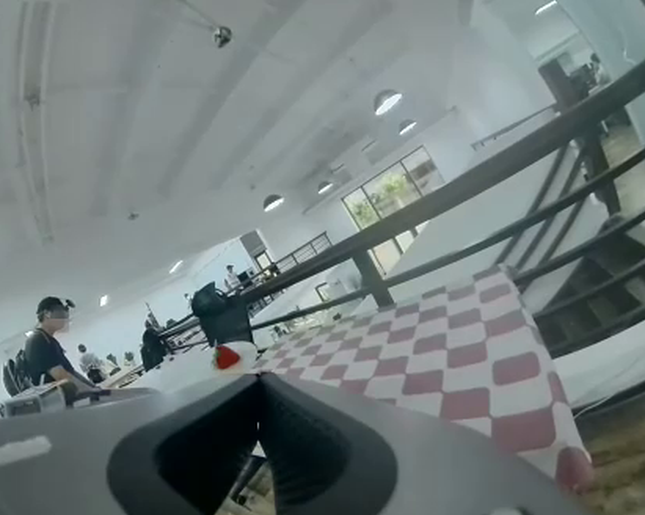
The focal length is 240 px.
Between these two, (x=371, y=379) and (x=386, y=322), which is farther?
(x=386, y=322)

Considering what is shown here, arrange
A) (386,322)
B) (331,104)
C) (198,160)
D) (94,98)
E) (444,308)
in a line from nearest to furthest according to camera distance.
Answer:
(444,308), (386,322), (94,98), (198,160), (331,104)

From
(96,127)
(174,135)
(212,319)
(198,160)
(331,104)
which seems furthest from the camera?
(331,104)

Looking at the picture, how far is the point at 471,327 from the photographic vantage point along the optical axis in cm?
57.4

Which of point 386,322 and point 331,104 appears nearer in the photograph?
point 386,322

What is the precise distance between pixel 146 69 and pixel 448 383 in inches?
150.74

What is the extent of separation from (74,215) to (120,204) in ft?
3.23

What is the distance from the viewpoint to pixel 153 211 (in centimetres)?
449.4

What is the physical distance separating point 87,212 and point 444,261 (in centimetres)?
552.8

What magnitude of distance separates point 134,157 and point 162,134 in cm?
66.4

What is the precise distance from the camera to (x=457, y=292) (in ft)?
2.53

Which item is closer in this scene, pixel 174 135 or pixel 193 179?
pixel 174 135

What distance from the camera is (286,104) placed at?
4400 millimetres

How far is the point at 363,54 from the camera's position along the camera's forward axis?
4.01 m

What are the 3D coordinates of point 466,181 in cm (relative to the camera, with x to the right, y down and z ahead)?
(51.8, -26.3, 80.2)

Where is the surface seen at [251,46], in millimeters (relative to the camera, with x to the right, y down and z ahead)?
(-845, -3108, 2706)

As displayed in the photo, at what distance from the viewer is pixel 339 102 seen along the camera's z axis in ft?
17.13

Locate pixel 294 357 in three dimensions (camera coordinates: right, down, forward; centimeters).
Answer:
(-10.9, 42.7, 96.8)

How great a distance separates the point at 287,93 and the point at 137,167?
3.23 m

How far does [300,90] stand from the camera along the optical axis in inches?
166.67

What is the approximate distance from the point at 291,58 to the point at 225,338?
14.286ft

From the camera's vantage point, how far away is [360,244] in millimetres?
1045

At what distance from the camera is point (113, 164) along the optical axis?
2.80 metres
